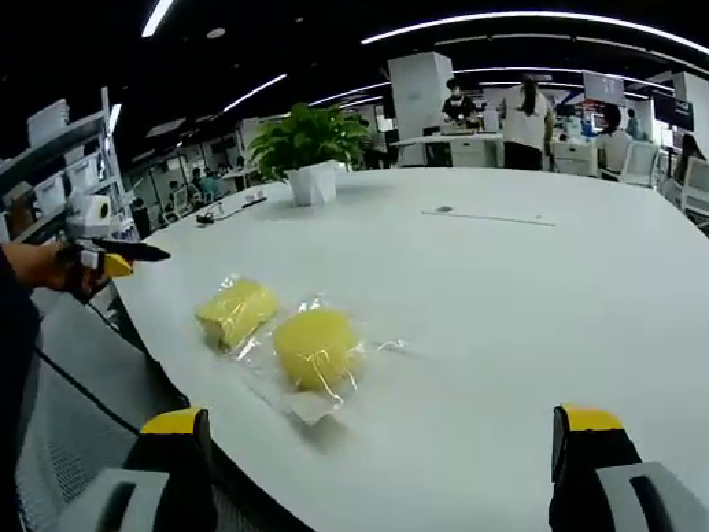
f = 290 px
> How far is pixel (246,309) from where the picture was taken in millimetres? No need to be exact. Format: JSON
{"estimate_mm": 347}
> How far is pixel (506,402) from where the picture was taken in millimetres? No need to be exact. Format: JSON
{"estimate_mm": 182}
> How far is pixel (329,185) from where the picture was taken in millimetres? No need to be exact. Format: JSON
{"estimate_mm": 905}
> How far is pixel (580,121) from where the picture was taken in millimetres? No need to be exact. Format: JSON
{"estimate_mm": 3470}
